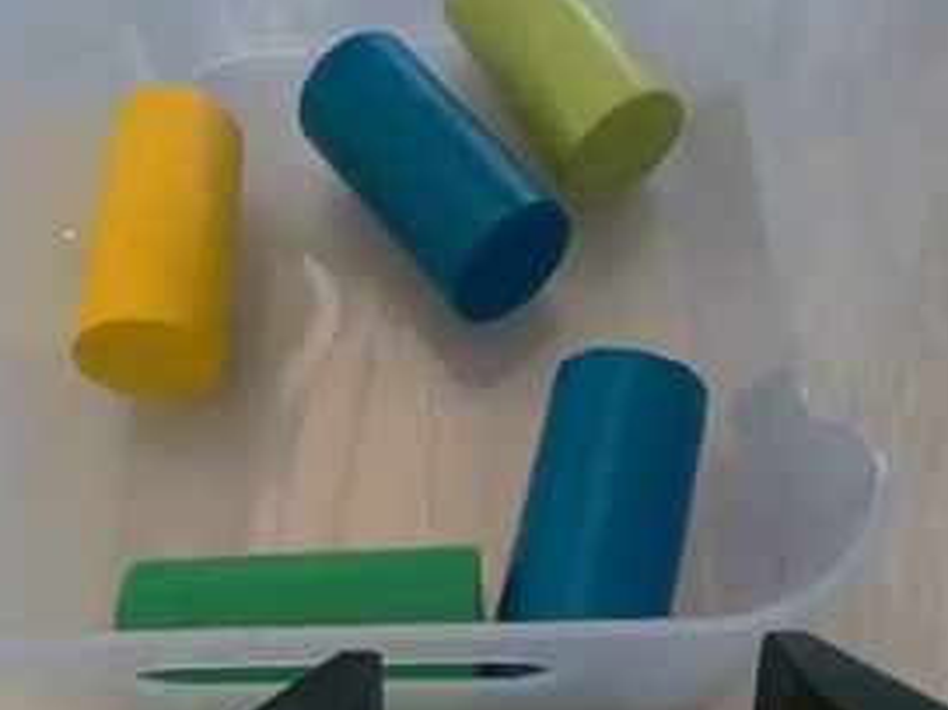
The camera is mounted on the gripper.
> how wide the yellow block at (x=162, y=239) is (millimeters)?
27 millimeters.
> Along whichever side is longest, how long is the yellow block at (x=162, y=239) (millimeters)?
67 millimeters.
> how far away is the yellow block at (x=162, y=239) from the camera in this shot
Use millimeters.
220 millimeters.
